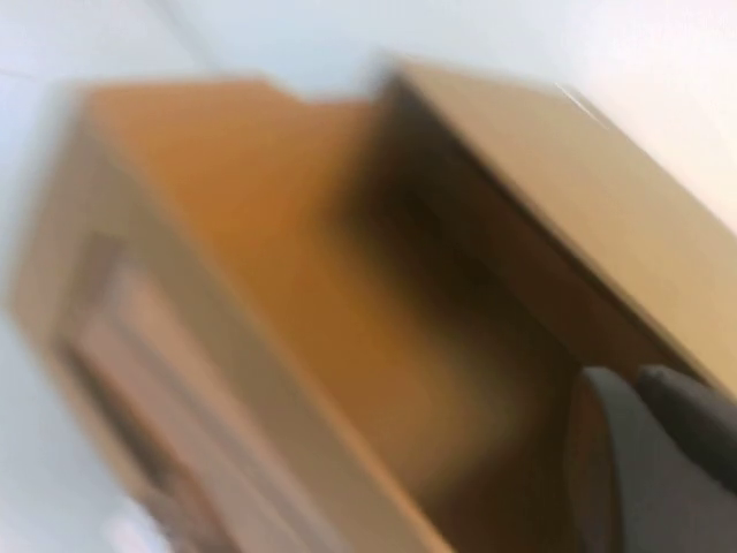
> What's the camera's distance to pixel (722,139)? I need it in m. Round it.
0.52m
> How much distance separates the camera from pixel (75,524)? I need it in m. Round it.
0.41m
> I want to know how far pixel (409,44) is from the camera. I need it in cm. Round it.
56cm
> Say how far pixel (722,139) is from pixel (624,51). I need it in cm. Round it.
10cm
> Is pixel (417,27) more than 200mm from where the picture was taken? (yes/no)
yes
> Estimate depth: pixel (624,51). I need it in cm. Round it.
52cm
